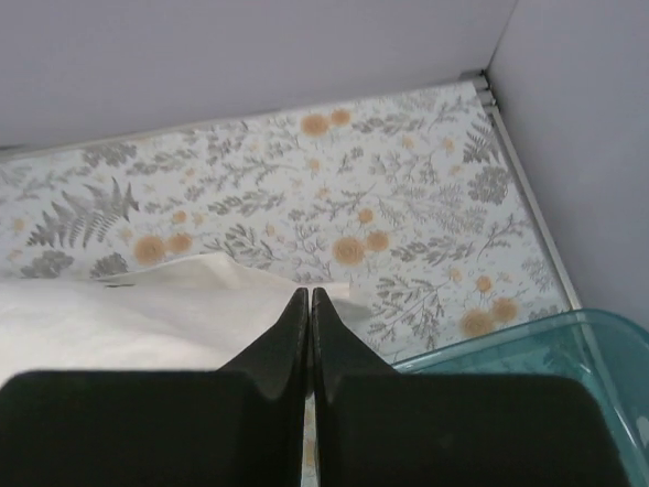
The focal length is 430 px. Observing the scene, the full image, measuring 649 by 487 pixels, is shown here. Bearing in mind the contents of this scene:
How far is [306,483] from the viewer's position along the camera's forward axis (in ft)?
0.265

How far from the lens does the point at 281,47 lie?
0.563 m

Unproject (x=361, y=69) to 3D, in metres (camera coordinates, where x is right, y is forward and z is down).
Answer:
(0.054, 0.623, -0.250)

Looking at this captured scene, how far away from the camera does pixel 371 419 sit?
32 mm

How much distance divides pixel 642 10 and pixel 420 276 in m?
0.343

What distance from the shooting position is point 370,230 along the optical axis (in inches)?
22.59

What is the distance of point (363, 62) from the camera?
2.004 ft

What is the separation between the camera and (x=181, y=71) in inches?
22.29

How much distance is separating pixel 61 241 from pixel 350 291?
39.3cm

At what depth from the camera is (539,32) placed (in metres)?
0.542

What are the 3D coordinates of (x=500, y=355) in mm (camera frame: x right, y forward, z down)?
(207, 511, 131)

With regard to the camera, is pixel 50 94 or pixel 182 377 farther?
pixel 50 94

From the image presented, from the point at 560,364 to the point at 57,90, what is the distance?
0.719m

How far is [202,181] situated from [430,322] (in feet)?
1.177

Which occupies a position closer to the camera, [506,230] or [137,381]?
[137,381]

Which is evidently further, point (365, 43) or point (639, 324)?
point (365, 43)

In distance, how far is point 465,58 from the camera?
644 millimetres
